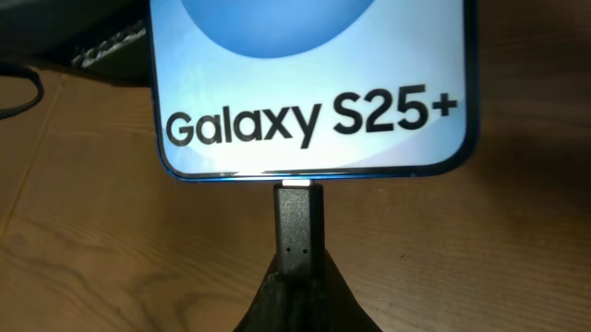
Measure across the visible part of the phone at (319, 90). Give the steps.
True size ≈ 7.3 cm
Edges: (152, 90), (476, 90)
Size in pixels = 476 - 152 = 324 px
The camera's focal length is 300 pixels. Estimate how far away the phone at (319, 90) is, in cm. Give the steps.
Depth = focal length · true size / size in pixels = 300 · 7.3 / 324 = 6.8 cm
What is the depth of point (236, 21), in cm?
6.8
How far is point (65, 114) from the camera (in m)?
0.674
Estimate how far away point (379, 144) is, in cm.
6.2
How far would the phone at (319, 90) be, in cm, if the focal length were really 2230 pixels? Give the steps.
Depth = focal length · true size / size in pixels = 2230 · 7.3 / 324 = 50.2 cm
